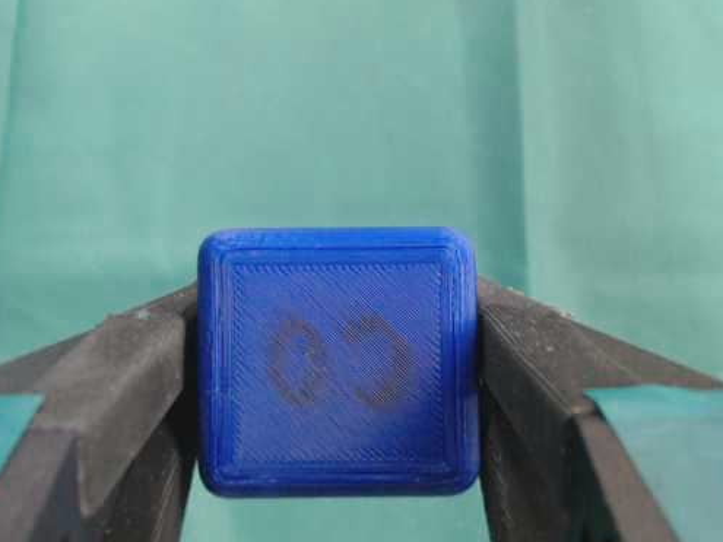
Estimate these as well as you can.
Which has the larger distance to the camera, the spot at (703, 466) or the spot at (113, 322)? Answer in a sentence.
Between the spot at (113, 322) and the spot at (703, 466), the one that lies farther from the camera is the spot at (113, 322).
Tell me the distance from the camera to the spot at (29, 54). A rough figure will do. Answer in a sentence.
In this image, the depth of the spot at (29, 54) is roughly 45 centimeters.
From this vantage point, how far off is the spot at (691, 392)? A rough figure will do. Answer in a sentence.
The distance between the lens and the spot at (691, 392) is 11 centimeters.
Camera-to-spot at (176, 259) range? A rough figure will do. Answer in a sentence.
The spot at (176, 259) lies at roughly 43 centimeters from the camera.
